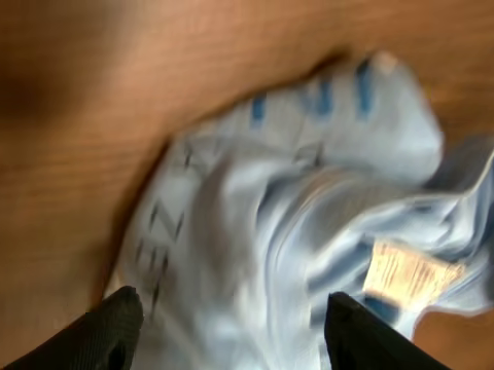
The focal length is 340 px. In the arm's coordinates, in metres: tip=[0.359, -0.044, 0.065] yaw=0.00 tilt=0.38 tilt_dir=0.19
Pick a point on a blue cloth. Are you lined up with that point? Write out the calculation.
Blue cloth: pixel (295, 206)
Going straight down, the gripper lands at: (181, 209)
Error right in the picture: about 0.045 m
Error up in the picture: about 0.004 m
Picture right, in the arm's axes = (cos(yaw), sin(yaw)) = (cos(0.00), sin(0.00)) = (1.000, 0.000)
Picture up, in the arm's axes = (-sin(yaw), cos(yaw)) = (0.000, 1.000)
Move = error right * picture right + error up * picture up = 0.045 * (1.000, 0.000) + 0.004 * (0.000, 1.000) = (0.045, 0.004) m
Goal = tip + move = (0.359, -0.044) + (0.045, 0.004) = (0.404, -0.040) m
Distance to move = sqrt(0.045^2 + 0.004^2) = 0.045 m
Lined up (within 0.02 m)? 0.045 >= 0.02, so no
